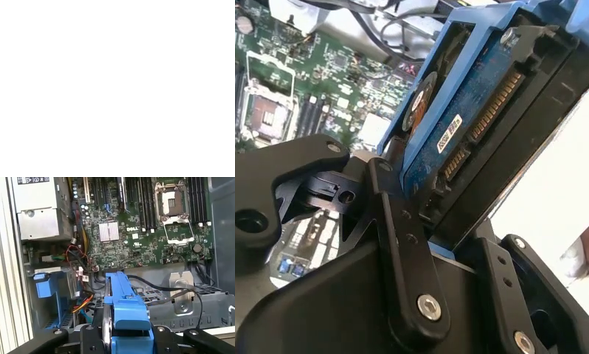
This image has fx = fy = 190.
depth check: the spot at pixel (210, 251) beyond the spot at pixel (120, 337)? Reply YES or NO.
YES
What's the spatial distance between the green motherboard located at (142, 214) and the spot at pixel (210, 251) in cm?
19.5 centimeters or so.
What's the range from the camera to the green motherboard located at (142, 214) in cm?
45.1 centimeters from the camera.
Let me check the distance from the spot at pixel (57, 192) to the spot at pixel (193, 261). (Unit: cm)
Somewhere around 36.5 centimeters.
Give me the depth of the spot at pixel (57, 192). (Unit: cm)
That's 31.0 centimeters.
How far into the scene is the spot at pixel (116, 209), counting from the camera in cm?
The depth is 44.9 centimeters.
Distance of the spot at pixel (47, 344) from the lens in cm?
Around 9.5 centimeters.
